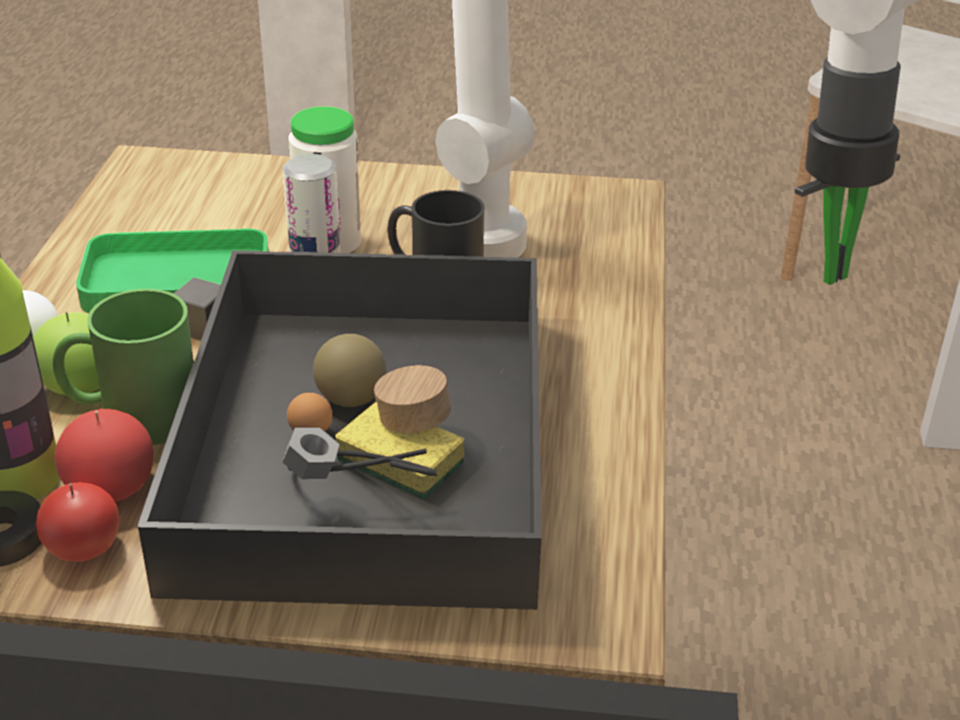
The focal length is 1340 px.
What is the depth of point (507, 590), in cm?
102.6
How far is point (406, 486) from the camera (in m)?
1.14
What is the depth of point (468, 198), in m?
1.37
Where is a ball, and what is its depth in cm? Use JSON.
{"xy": [309, 412], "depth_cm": 117.6}
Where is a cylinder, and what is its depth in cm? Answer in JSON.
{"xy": [412, 399], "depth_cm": 114.2}
